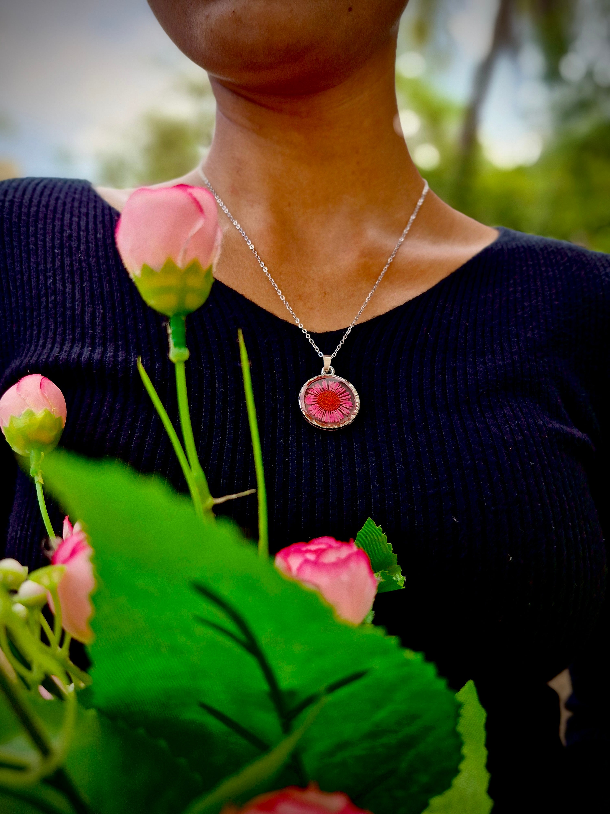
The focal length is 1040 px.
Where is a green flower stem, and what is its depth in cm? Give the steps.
Pixel: (255, 451)
Opposite edges: (241, 330), (267, 555)
Size in the image = √((267 − 241)² + (555 − 330)²) = 226 px
Physical size ≈ 7.1 cm
Depth = focal length × physical size ÷ size in the image = 1040 × 7.1 ÷ 226 = 32.7 cm
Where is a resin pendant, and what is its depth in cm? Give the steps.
Pixel: (329, 400)
Opposite edges: (315, 376), (344, 426)
Size in the image = √((344 − 315)² + (426 − 376)²) = 58 px
Physical size ≈ 3.1 cm
Depth = focal length × physical size ÷ size in the image = 1040 × 3.1 ÷ 58 = 55.6 cm
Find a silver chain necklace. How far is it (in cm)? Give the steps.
Pixel: (326, 387)
Opposite edges: (199, 167), (338, 428)
Size in the image = √((338 − 199)² + (428 − 167)²) = 296 px
Physical size ≈ 16.1 cm
Depth = focal length × physical size ÷ size in the image = 1040 × 16.1 ÷ 296 = 56.6 cm
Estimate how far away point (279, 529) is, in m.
0.536
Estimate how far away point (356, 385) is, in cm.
58.6
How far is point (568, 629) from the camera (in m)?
0.562
